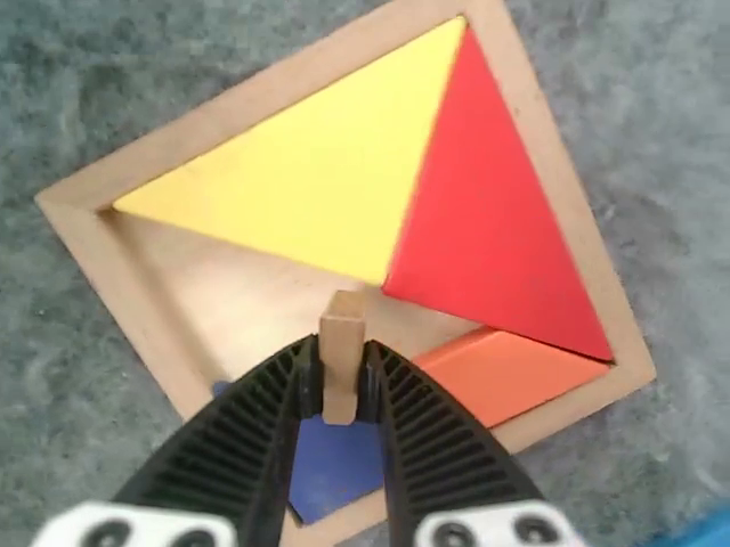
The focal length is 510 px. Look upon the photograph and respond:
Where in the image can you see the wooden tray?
(97, 246)

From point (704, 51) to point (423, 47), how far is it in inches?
3.15

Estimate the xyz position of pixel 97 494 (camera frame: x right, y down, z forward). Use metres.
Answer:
(-0.079, 0.062, 0.145)

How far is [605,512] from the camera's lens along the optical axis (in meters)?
0.164

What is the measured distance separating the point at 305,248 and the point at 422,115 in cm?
4.4

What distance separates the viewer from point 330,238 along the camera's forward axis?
12.9cm

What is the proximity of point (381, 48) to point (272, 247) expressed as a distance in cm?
5.5

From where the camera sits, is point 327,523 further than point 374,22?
Yes

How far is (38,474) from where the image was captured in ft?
0.467

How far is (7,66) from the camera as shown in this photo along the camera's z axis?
122 mm

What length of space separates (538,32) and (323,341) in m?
0.096

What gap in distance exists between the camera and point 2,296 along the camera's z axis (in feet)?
0.434

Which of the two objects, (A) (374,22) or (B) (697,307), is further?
(B) (697,307)

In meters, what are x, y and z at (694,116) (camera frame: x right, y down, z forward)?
(0.088, -0.044, 0.143)

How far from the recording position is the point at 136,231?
12.7cm

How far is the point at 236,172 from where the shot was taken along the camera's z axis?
12.4 centimetres

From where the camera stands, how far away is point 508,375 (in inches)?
5.59
